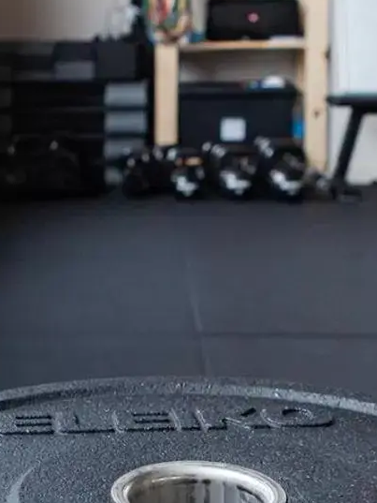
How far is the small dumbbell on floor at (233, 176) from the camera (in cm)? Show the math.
Edges: (230, 145), (230, 199)
Actual size ≈ 24.5 cm
Size in pixels = 199 - 145 = 54 px
Focal length ≈ 1350 px
Depth = focal length · actual size / size in pixels = 1350 · 24.5 / 54 = 612.5 cm
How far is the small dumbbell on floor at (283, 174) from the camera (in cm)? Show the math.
Edges: (285, 140), (285, 201)
Actual size ≈ 27.9 cm
Size in pixels = 201 - 140 = 61 px
Depth = focal length · actual size / size in pixels = 1350 · 27.9 / 61 = 617.5 cm
